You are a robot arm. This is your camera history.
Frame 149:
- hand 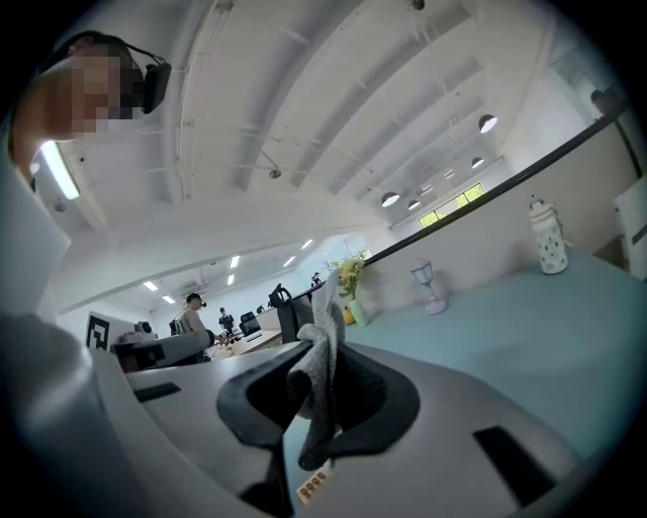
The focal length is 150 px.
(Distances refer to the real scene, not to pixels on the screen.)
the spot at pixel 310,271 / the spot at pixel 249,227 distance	3.11 meters
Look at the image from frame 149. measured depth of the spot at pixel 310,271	5.55 meters
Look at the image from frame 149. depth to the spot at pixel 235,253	2.51 meters
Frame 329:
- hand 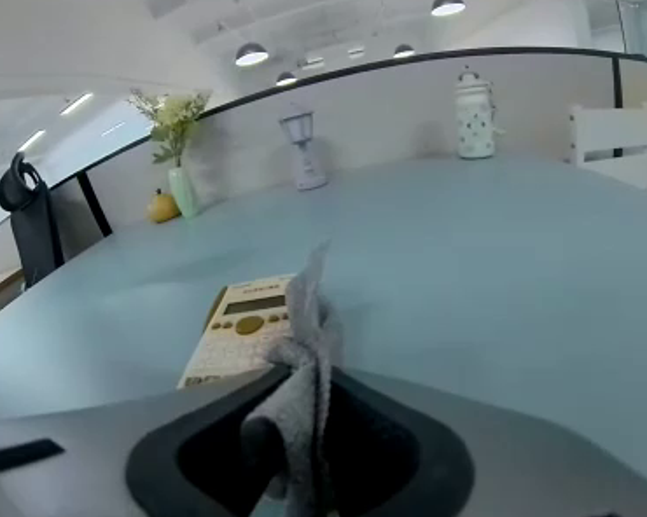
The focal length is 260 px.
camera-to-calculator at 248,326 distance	0.18 meters
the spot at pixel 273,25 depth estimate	4.35 meters
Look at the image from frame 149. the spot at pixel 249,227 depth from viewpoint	2.77 meters
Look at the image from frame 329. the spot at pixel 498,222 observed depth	0.27 meters
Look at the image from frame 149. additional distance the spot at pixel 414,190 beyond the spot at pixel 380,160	1.07 meters
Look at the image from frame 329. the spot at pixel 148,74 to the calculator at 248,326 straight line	4.75 meters
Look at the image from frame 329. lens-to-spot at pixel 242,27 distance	4.08 meters
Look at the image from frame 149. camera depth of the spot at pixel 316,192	4.40 meters
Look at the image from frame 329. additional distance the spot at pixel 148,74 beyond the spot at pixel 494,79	2.43 meters
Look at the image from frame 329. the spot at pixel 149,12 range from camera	2.67 meters
